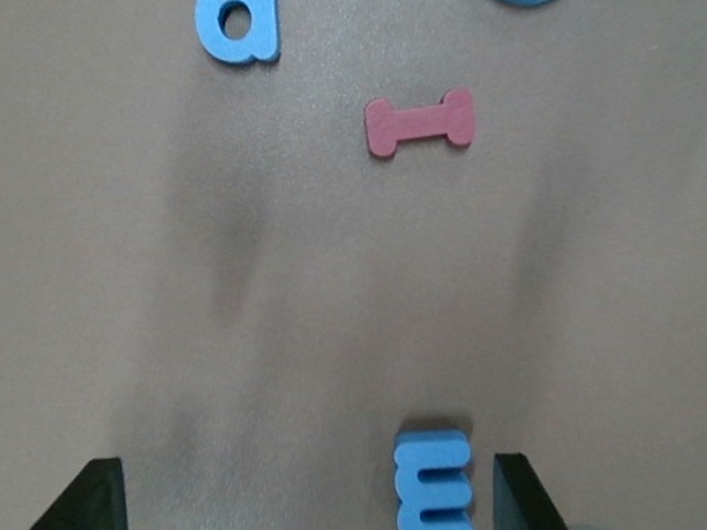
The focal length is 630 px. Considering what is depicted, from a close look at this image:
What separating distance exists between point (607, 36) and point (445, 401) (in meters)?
0.123

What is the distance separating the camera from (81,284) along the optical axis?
0.197 meters

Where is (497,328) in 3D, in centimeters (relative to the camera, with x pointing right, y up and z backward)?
(4.5, -2.0, -19.9)

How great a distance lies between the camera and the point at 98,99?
0.617 feet

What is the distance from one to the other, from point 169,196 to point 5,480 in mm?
110

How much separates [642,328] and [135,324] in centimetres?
16.1

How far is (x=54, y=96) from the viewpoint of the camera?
0.188 m

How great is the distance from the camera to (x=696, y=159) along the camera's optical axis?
0.190m

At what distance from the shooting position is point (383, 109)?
7.15 inches

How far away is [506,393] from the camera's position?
0.203 m

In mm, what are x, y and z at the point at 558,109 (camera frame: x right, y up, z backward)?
(62, 47, -188)

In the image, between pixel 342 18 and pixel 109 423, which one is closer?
pixel 342 18

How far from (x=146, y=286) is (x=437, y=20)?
12.1cm

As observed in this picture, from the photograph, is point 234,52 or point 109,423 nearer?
point 234,52

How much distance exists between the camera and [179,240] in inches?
7.68

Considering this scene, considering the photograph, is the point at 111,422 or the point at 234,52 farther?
the point at 111,422

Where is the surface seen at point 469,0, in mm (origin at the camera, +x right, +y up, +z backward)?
(35, 79, -183)

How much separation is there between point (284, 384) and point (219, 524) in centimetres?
5.3

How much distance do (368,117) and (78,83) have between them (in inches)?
3.50

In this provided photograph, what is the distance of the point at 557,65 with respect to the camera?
0.610 feet

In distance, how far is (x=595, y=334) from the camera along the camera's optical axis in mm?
199
